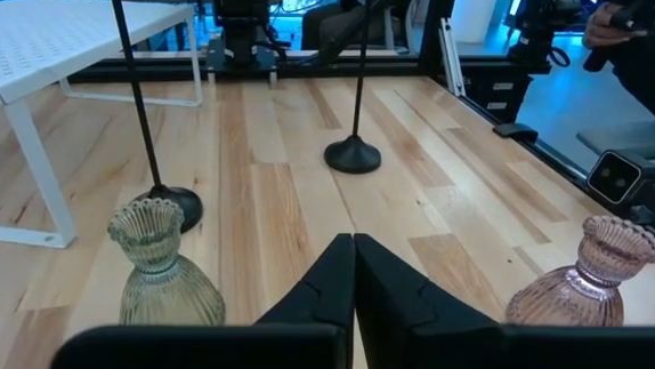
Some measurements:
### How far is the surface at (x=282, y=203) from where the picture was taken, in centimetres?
36.7 cm

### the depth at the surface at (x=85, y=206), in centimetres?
34.5 cm

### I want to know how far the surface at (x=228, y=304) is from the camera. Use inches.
10.5 in

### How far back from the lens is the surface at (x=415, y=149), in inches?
18.8 in

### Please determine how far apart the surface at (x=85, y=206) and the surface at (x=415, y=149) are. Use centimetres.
37.5 cm

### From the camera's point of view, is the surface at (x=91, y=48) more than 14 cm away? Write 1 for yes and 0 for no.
1

